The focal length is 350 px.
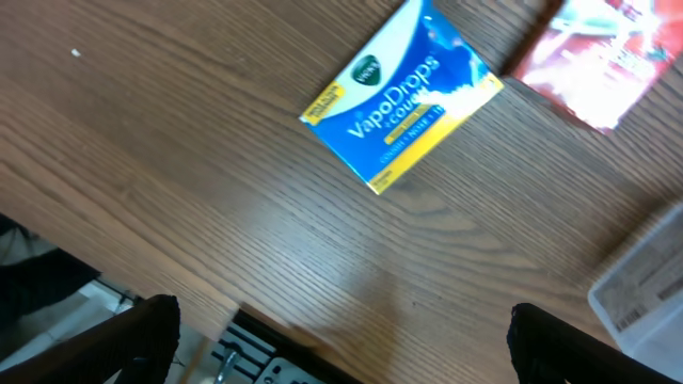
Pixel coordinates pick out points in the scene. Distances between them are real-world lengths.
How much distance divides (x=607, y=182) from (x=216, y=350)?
380 millimetres

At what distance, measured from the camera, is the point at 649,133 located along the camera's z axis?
0.238 meters

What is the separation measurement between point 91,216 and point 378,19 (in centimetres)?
32.5

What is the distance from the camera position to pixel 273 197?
0.301 meters

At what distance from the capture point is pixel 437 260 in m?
0.296

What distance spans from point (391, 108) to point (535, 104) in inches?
4.08

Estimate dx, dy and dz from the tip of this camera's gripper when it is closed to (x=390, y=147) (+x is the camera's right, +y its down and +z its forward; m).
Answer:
(0.034, -0.066, 0.148)

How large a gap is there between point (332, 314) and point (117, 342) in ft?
0.917

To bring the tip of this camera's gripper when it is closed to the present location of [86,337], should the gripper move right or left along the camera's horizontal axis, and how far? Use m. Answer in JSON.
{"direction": "left", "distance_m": 0.048}

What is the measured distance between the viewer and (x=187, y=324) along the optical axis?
1.209ft

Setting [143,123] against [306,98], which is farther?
[143,123]

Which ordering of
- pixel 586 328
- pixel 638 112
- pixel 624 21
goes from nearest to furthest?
pixel 624 21
pixel 638 112
pixel 586 328

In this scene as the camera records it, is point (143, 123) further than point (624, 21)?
Yes

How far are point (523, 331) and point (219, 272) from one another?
30.3 centimetres

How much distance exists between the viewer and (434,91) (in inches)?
8.92

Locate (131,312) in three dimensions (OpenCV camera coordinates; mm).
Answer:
(-48, 27, 78)

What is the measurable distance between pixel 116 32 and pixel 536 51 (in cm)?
30.8

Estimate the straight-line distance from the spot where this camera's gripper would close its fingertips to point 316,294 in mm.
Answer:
243

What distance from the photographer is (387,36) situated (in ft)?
0.721

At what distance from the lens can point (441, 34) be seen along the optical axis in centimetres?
21.6

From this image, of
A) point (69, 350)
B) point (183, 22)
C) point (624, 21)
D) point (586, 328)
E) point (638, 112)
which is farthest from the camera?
point (586, 328)

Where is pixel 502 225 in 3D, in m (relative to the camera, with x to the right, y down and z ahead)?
(0.127, 0.026, 0.277)

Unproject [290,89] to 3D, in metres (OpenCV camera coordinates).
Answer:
(-0.040, -0.080, 0.267)

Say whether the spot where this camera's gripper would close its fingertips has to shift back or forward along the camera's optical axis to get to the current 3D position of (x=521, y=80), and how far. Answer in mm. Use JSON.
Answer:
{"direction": "forward", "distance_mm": 119}

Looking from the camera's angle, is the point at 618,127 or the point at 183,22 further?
the point at 183,22

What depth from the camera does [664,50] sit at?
0.197 meters

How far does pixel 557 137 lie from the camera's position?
24.8cm
